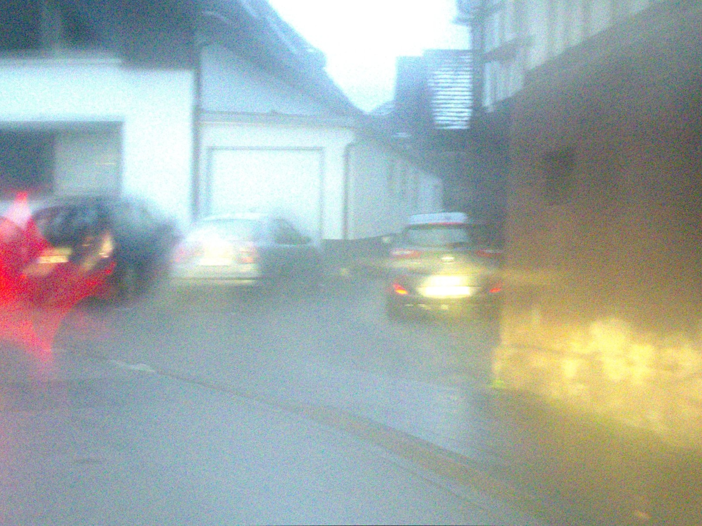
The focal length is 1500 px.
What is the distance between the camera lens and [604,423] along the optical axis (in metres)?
10.8

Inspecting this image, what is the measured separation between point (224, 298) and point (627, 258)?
12.7 meters

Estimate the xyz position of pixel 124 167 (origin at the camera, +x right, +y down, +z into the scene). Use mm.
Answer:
(-4416, -1849, 29383)

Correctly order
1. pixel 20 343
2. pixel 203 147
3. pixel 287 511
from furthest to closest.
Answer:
1. pixel 203 147
2. pixel 20 343
3. pixel 287 511

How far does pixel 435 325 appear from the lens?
68.3ft

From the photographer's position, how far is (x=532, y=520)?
25.7ft

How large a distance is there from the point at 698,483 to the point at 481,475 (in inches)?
50.4

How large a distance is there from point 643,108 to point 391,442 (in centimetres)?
286

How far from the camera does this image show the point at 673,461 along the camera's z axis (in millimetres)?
9279

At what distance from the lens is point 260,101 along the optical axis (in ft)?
108

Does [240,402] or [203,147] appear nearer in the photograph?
[240,402]

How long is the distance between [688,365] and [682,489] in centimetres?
133

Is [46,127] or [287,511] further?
[46,127]

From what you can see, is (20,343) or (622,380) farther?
(20,343)

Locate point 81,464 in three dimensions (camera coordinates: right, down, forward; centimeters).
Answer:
(-173, 128, 965)

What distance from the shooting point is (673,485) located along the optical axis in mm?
8825

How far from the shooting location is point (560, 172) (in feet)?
40.2

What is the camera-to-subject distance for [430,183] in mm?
37774

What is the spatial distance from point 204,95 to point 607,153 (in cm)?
1859

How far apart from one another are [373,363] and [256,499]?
7146 millimetres

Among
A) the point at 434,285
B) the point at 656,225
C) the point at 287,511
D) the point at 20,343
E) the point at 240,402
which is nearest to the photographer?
the point at 287,511

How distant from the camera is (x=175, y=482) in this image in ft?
29.7

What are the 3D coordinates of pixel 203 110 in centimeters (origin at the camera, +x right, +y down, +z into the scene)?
(-284, -292, 2890)
